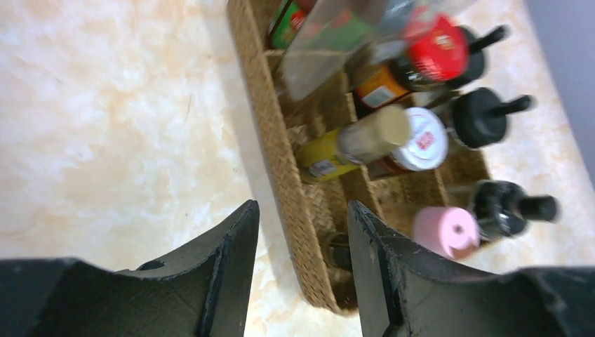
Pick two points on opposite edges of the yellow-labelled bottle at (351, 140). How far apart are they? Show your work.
Physical size ≈ 3.4 cm
Endpoints: (345, 126), (362, 164)
Size in the image = √((362 - 345)² + (164 - 126)²) = 42 px
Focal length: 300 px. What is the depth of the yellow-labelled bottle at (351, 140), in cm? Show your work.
Depth = focal length × physical size / size in the image = 300 × 3.4 / 42 = 24.3 cm
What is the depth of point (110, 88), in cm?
27.9
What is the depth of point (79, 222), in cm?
25.2
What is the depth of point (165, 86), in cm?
29.9
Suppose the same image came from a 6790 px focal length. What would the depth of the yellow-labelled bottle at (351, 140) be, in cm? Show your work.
Depth = focal length × physical size / size in the image = 6790 × 3.4 / 42 = 549.7 cm
